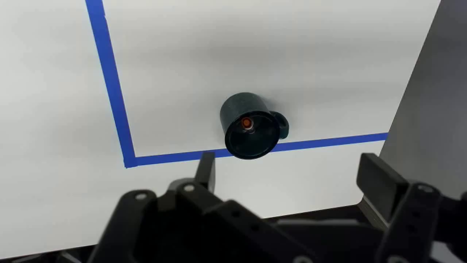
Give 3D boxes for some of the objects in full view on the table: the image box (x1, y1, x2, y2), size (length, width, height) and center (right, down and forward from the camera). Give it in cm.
1. dark green mug: [220, 92, 289, 159]; [10.9, 10.8, 8.9]; [3.0, -1.6, 51.6] cm

